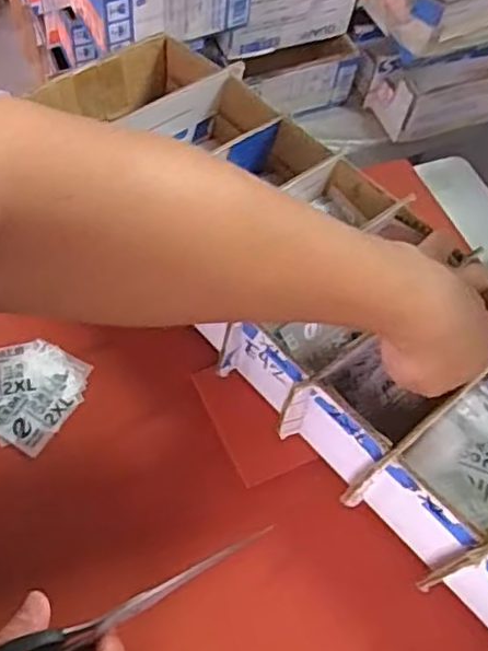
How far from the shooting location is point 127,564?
1.448ft

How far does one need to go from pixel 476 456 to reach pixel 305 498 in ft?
0.368

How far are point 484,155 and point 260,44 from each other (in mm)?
335

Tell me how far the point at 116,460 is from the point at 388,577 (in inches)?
7.50

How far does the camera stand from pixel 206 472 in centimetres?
46.7

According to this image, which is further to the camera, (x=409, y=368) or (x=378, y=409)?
(x=378, y=409)

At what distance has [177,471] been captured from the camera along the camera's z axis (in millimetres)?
466

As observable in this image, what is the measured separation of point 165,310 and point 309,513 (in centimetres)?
22.7

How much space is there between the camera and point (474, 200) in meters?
0.643

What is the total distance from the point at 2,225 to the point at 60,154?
3.2cm

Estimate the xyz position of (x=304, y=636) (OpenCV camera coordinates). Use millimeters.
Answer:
(36, 190, 431)

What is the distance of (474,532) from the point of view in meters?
0.393

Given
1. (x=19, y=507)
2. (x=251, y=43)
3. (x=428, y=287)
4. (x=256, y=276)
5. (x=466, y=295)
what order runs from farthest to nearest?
1. (x=251, y=43)
2. (x=19, y=507)
3. (x=466, y=295)
4. (x=428, y=287)
5. (x=256, y=276)

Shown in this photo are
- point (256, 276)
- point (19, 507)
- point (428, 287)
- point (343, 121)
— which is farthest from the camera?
point (343, 121)

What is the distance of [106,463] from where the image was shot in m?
0.465

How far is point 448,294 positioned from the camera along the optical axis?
0.382 metres

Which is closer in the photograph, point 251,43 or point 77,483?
point 77,483

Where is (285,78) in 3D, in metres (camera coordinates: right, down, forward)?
(0.044, -0.277, 0.770)

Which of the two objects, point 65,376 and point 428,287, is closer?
point 428,287

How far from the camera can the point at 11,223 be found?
232 millimetres

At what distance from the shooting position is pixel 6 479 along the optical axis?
456mm

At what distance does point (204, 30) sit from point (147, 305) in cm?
45.1

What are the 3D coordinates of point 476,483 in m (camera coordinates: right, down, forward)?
(0.146, 0.100, 0.458)
